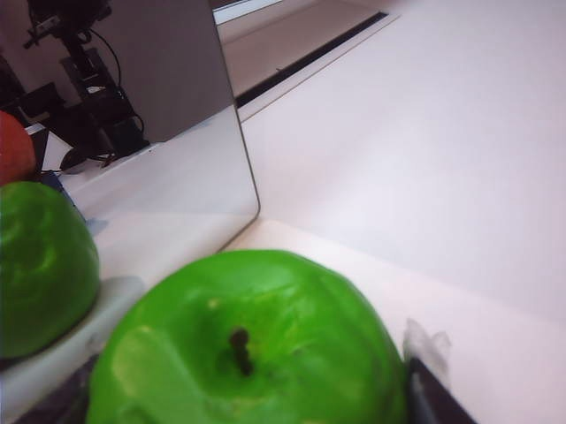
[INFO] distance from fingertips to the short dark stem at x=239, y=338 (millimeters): 10
